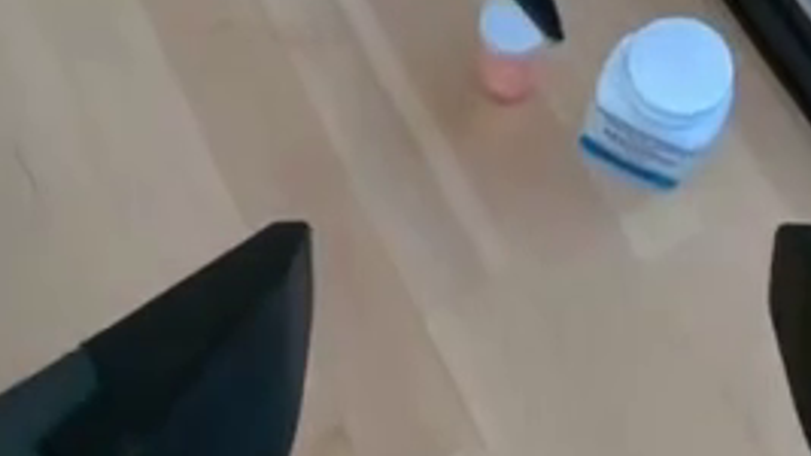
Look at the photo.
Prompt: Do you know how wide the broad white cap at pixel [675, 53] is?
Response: 1.5 inches

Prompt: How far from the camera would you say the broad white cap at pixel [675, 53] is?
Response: 14.3 inches

